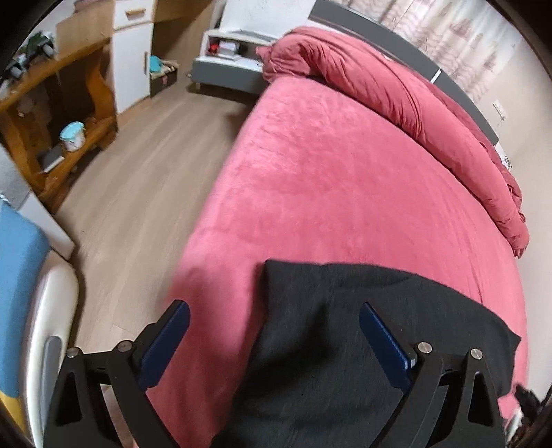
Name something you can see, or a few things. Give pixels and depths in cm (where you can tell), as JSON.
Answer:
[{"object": "rolled red duvet", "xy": [396, 96], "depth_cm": 41.9}, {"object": "pink bed", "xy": [328, 192], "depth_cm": 26.5}, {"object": "wooden shelf", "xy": [51, 114]}, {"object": "black pants", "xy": [345, 361], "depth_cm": 13.8}]

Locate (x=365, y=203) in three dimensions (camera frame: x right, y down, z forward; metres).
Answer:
(0.131, -0.052, 0.278)

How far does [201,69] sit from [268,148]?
3.835 ft

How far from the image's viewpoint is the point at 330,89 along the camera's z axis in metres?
0.475

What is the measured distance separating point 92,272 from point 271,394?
0.715m

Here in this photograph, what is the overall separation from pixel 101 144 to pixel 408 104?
1.233 metres

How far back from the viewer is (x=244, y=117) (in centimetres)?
106.6

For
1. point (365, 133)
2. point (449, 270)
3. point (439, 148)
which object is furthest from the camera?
point (439, 148)

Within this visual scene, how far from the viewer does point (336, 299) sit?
0.537ft

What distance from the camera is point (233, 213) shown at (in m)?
0.213

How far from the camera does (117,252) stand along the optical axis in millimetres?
575

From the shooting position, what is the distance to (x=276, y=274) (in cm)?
16.8

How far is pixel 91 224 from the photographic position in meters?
0.577

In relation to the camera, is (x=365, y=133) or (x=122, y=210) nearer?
(x=365, y=133)

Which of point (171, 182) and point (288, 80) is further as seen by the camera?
point (171, 182)

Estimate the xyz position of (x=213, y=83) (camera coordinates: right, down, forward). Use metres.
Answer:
(-0.359, -0.947, 1.000)

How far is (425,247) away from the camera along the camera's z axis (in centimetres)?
27.7

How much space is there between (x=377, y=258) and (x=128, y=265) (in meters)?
0.686
